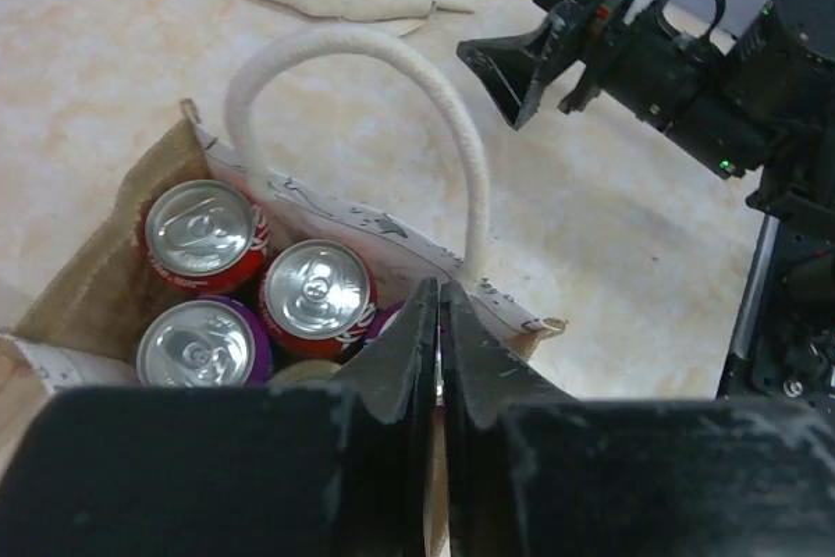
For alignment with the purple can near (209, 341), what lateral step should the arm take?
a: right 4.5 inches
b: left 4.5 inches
b: left 4.5 inches
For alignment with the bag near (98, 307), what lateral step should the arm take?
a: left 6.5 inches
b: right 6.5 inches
a: left 6.5 inches
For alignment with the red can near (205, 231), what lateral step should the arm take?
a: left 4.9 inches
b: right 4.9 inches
a: left 4.9 inches
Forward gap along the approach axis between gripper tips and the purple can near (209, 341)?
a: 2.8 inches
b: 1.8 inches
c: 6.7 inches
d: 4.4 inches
b: 1.8 inches
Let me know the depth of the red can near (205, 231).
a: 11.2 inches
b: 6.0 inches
a: 11.2 inches
